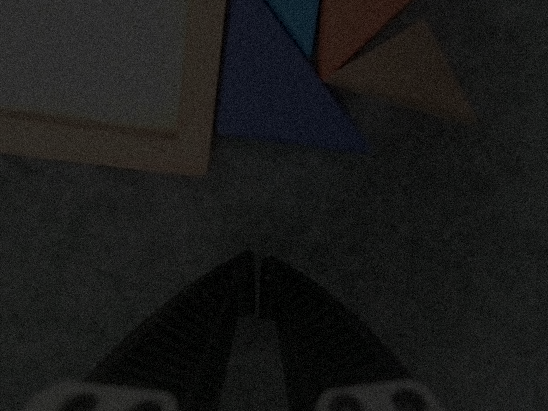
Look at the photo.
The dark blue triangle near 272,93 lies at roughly 12.0 cm from the camera.
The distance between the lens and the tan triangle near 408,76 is 12.0 cm.
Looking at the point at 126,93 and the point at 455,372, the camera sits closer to the point at 126,93.
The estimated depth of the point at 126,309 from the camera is 12.9 cm.
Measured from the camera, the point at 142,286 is 12.8 cm away.
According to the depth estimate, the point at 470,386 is 14.7 cm from the camera.
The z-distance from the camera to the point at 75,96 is 11.8 cm.
